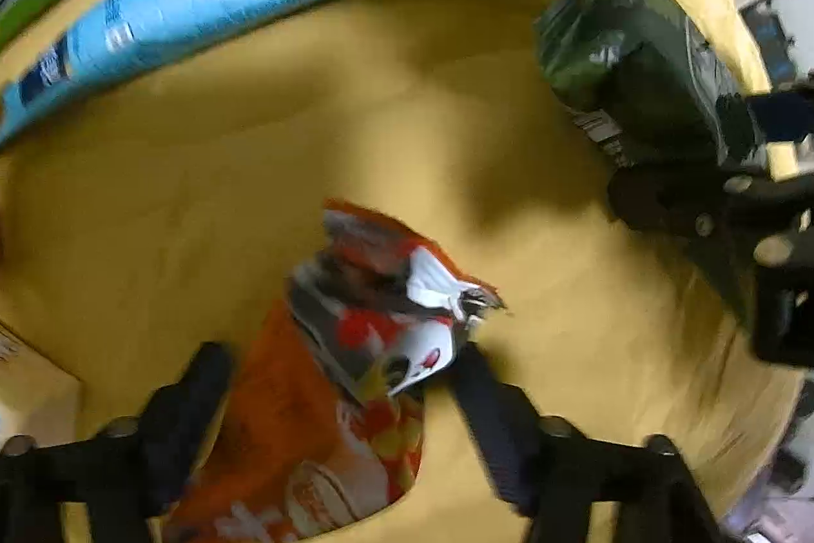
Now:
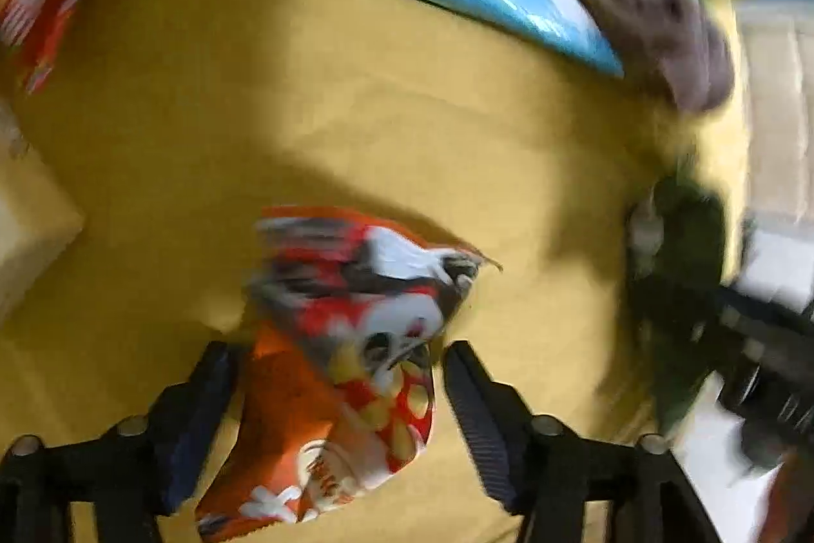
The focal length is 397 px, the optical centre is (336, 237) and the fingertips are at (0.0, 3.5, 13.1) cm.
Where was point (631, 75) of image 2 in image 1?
out of view
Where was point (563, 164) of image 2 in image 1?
[447, 92]
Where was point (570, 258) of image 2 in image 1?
[511, 206]
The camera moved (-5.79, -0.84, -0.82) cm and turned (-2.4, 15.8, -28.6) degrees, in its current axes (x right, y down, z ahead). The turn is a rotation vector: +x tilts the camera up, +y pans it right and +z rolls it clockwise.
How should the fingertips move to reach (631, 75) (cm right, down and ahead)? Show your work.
In image 1: out of view, so can't triangulate
Depth by eye ≈ 11.4 cm
Right of the camera ≈ 11.7 cm
Down from the camera ≈ -6.4 cm
Offset = (right, down, depth) − fingertips = (11.7, -6.4, 11.4) − (0.0, 3.5, 13.1) = (11.7, -9.9, -1.7) cm
Between the fingers? no
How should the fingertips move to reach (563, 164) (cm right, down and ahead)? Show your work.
In image 1: (447, 92)
Lens distortion: too large to triangulate
Depth by eye ≈ 11.5 cm
Right of the camera ≈ 7.6 cm
Down from the camera ≈ -2.4 cm
Offset = (right, down, depth) − fingertips = (7.6, -2.4, 11.5) − (0.0, 3.5, 13.1) = (7.6, -5.9, -1.6) cm
Between the fingers? no
